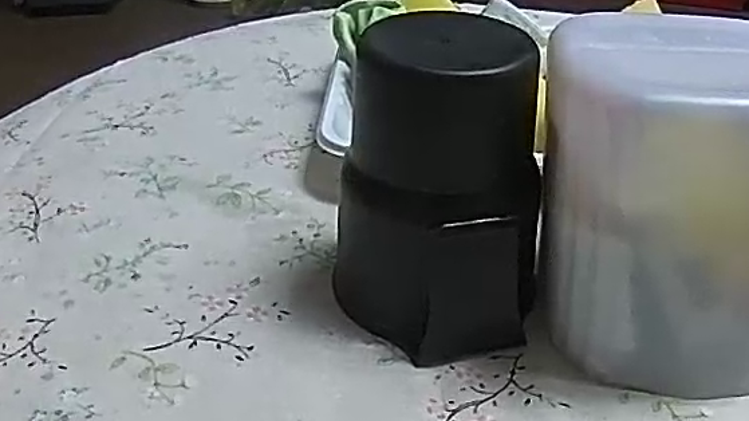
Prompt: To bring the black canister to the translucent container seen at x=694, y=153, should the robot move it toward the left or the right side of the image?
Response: right

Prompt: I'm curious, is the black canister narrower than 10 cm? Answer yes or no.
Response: yes

